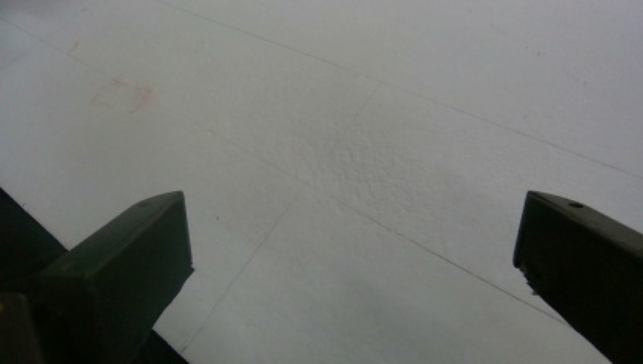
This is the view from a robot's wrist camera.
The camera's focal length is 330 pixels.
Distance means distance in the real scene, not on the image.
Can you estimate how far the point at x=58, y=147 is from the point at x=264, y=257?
approximately 18.2cm

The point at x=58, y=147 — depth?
approximately 23.7cm

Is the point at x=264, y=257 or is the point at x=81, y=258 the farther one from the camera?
the point at x=264, y=257

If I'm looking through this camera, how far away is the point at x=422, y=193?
approximately 18.7cm

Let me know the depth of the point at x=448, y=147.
approximately 19.9cm

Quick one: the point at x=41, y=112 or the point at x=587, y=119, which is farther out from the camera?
the point at x=41, y=112

